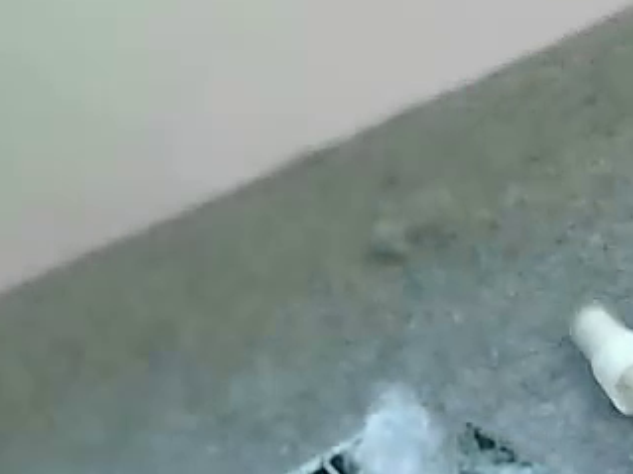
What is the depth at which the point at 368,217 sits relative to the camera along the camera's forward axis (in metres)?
0.44

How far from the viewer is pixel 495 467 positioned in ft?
0.35

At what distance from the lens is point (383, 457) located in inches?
4.44

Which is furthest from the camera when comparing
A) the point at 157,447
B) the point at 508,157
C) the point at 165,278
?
the point at 165,278

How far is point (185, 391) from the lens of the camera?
1.309 ft

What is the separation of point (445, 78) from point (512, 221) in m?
0.13

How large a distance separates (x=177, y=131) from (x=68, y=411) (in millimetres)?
157

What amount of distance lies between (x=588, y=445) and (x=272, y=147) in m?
0.27

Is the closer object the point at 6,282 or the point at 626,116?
the point at 626,116

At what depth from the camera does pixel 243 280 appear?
0.44 m

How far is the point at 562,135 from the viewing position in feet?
1.37

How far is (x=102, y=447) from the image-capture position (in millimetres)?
396

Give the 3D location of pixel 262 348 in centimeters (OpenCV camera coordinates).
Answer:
(-2.4, 4.9, 39.9)

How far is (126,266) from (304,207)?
4.16 inches

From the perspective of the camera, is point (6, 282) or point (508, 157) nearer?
point (508, 157)

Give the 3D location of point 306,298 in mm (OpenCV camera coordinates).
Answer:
(-5, 28, 411)

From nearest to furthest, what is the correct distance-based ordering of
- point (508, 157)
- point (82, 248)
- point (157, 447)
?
point (157, 447), point (508, 157), point (82, 248)

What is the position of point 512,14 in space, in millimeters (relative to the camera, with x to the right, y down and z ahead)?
(104, -117, 474)

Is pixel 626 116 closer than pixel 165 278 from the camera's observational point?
Yes

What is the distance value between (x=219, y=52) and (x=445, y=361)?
0.706ft

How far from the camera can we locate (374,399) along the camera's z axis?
345 mm

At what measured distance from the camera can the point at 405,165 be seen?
0.46m

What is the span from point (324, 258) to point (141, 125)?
0.433ft
